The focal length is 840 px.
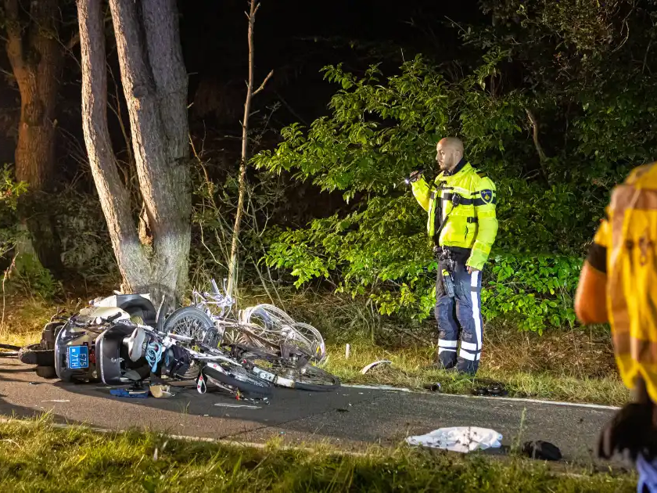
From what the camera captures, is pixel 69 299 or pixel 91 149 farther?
pixel 69 299

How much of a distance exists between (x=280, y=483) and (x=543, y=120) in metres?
7.04

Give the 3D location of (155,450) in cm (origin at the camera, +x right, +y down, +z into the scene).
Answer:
(-96, 113, 461)

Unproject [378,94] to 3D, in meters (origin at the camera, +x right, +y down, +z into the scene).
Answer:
(0.55, -1.68, 9.32)

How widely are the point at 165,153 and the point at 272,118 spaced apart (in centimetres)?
547

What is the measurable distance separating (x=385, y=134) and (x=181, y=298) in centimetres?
310

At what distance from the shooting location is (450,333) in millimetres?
8019

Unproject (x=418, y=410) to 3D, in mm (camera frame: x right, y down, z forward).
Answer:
(633, 1161, 5974)

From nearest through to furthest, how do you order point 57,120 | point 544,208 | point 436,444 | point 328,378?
point 436,444 < point 328,378 < point 544,208 < point 57,120

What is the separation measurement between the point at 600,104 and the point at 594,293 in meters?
7.13

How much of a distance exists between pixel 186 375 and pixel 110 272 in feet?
23.7

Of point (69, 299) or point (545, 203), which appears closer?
point (545, 203)

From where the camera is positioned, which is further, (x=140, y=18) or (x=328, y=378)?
(x=140, y=18)

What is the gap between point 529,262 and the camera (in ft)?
31.1

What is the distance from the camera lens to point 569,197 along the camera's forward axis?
932cm

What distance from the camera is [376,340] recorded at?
10656 millimetres

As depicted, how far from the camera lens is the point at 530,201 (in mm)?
9366

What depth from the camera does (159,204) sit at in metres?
9.71

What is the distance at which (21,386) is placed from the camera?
6737mm

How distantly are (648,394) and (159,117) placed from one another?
8.02 metres

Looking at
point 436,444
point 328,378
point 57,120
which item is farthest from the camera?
point 57,120

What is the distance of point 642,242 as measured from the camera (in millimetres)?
2171

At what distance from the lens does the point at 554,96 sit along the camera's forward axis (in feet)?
31.0
